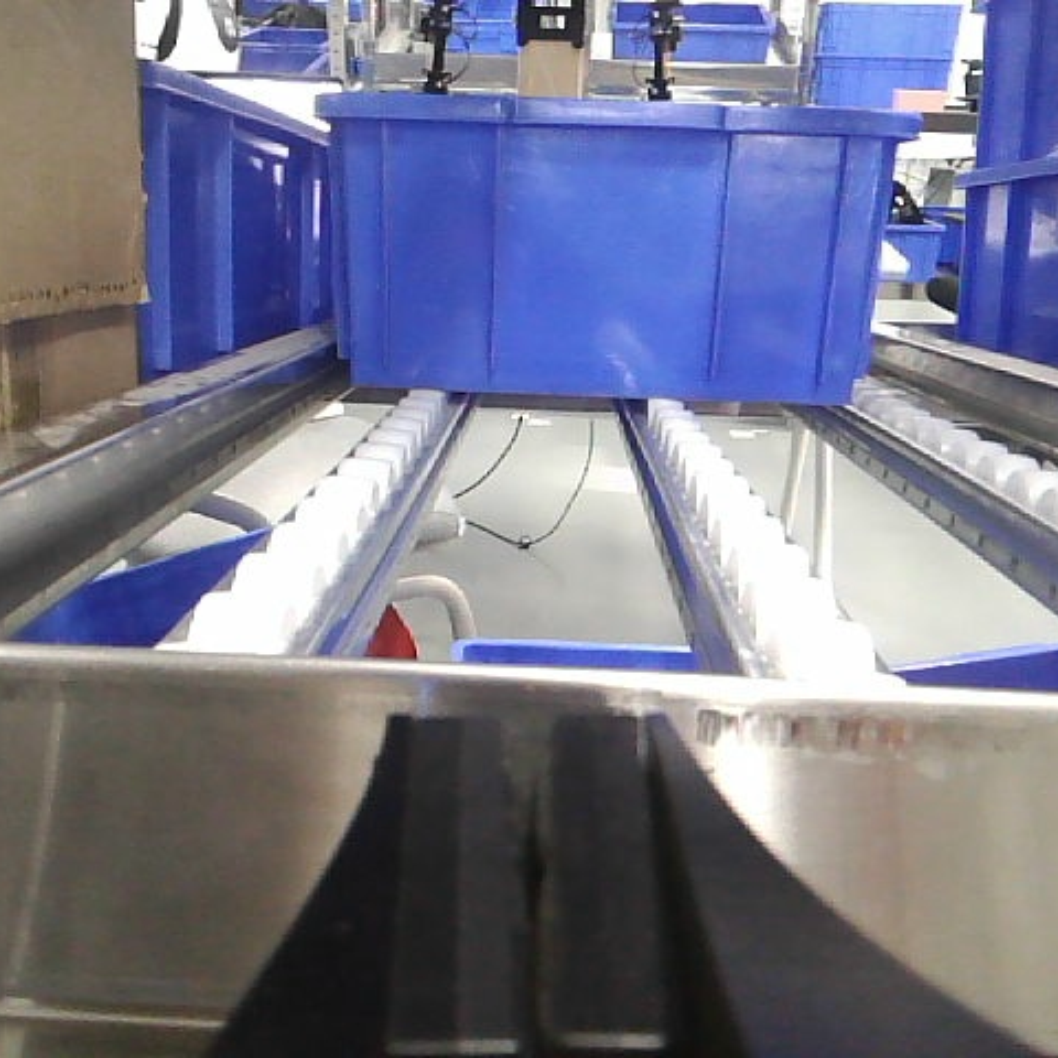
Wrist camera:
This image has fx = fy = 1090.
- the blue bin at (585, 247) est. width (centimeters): 18
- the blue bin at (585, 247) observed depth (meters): 0.66
